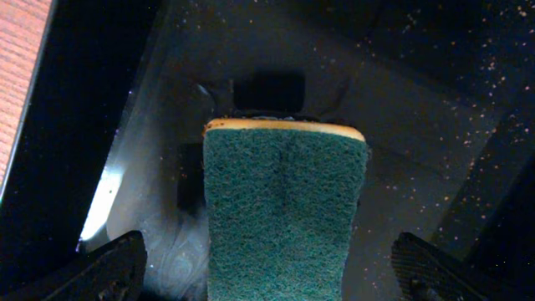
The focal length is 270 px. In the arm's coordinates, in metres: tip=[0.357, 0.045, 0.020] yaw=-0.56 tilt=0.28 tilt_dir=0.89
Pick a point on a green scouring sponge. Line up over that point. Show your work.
Green scouring sponge: at (284, 218)
Going straight down, the gripper lands at: (265, 238)
Gap right in the image ≈ 0.006 m
Gap up in the image ≈ 0.009 m
Image right, in the arm's axes = (cos(yaw), sin(yaw)) = (cos(-0.56), sin(-0.56)) = (0.847, -0.531)
Image up, in the arm's axes = (-sin(yaw), cos(yaw)) = (0.531, 0.847)
Move = gap right × image right + gap up × image up = 0.006 × (0.847, -0.531) + 0.009 × (0.531, 0.847) = (0.010, 0.004) m
Target = tip + move = (0.357, 0.045) + (0.010, 0.004) = (0.367, 0.049) m
Length of the move = √(0.010² + 0.004²) = 0.011 m
Already lined up (within 0.02 m)? 0.011 < 0.02, so yes
